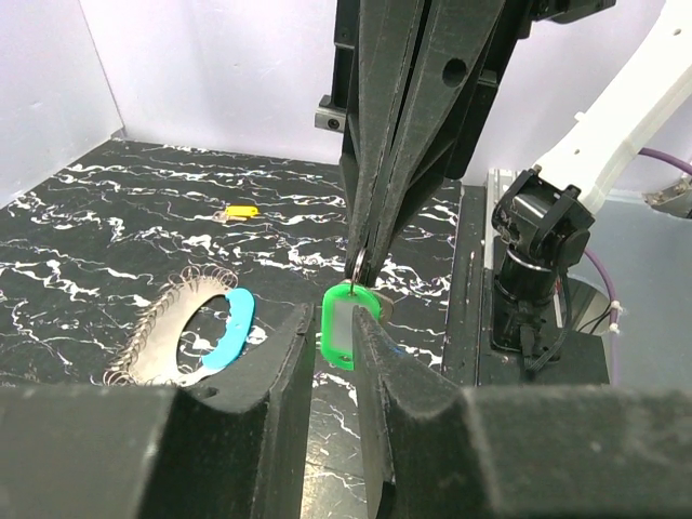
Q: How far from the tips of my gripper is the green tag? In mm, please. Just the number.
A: 5
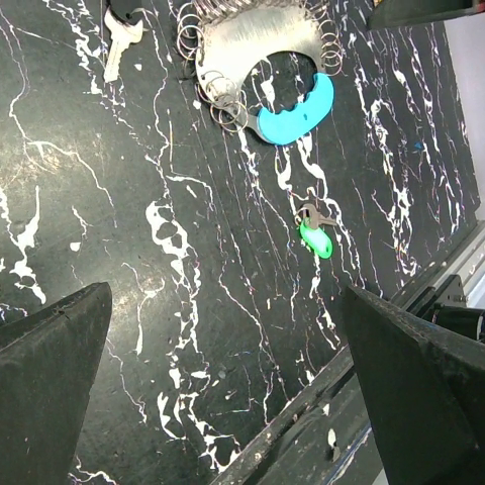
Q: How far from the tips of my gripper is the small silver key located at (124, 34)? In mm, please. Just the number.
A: 198
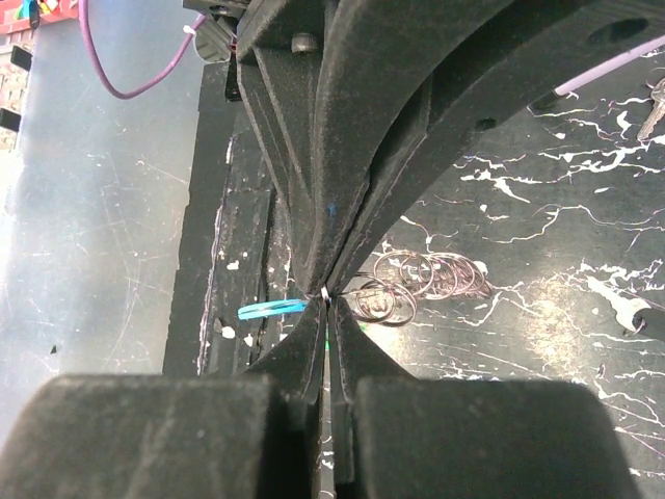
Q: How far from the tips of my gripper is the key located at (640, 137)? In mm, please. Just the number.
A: 341
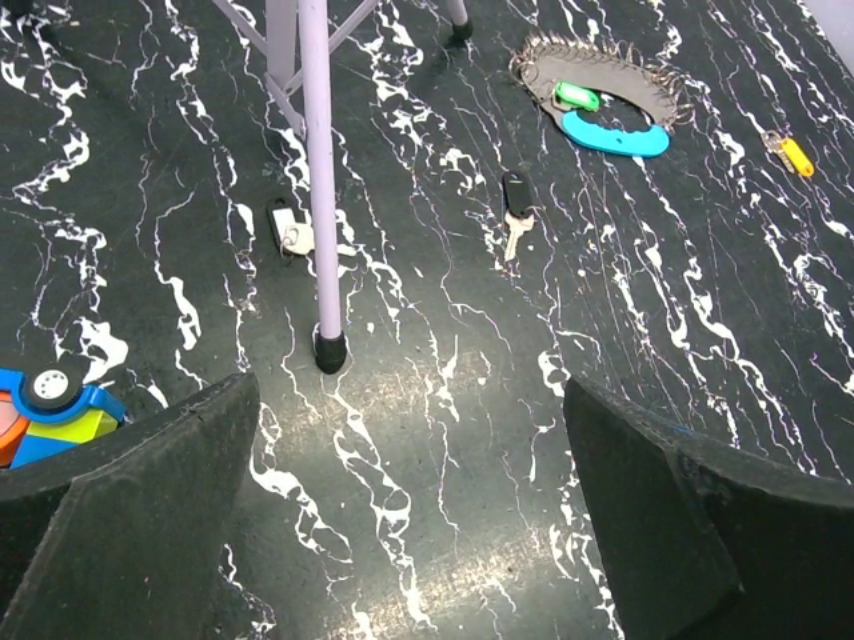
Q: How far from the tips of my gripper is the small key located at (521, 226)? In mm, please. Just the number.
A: 322
